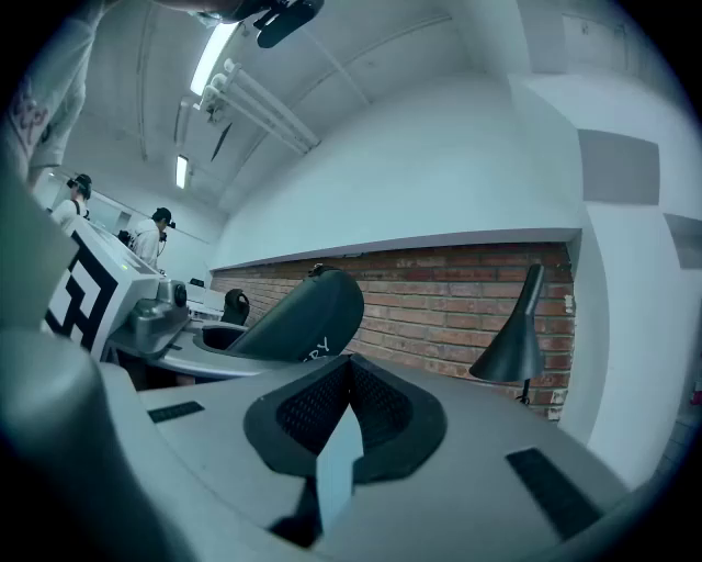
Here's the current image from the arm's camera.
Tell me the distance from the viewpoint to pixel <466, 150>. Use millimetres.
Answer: Roughly 555 mm.
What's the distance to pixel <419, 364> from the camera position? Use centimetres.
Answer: The camera is 56.5 cm from pixel <419, 364>.
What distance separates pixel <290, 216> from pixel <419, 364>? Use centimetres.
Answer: It's about 142.3 cm.
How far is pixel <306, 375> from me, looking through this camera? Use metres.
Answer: Pixel <306, 375> sits about 0.079 m away.
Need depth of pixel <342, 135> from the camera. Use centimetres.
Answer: Its depth is about 136.6 cm.
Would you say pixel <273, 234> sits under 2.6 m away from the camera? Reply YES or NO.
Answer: YES.
